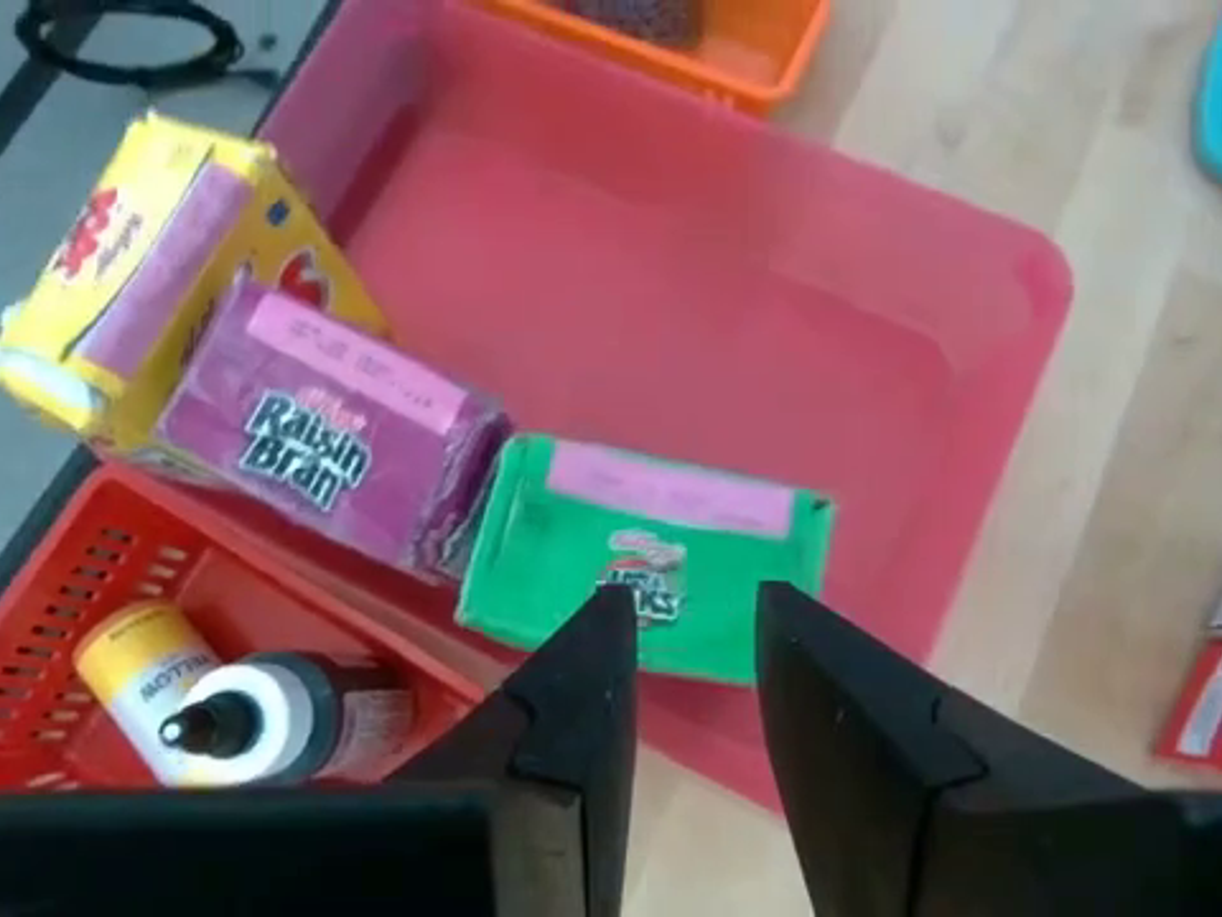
What horizontal direction, left or right, takes the yellow box at pixel (151, 266) to the green box at pixel (645, 546) in this picture?
Answer: right
To drag the green box at pixel (645, 546) across to the yellow box at pixel (151, 266), does it go up or down in the image?
Answer: up
When the green box at pixel (645, 546) is moved to the red basket at pixel (75, 689), does it go right or left in the photo?
Answer: left
The purple box at pixel (314, 444) is the target. Which way does the green box at pixel (645, 546) have to move in the image to reach it, right or left?
Answer: left
Would the gripper, opening to 0.097 m, be too small for the purple box at pixel (314, 444)?
Answer: no
If someone slid the red basket at pixel (75, 689) over to the yellow box at pixel (151, 266), would it travel up or down in the frame?
Answer: up
As seen in the frame, should the purple box at pixel (314, 444) be carried up or down to reach the red basket at pixel (75, 689)?
Answer: down
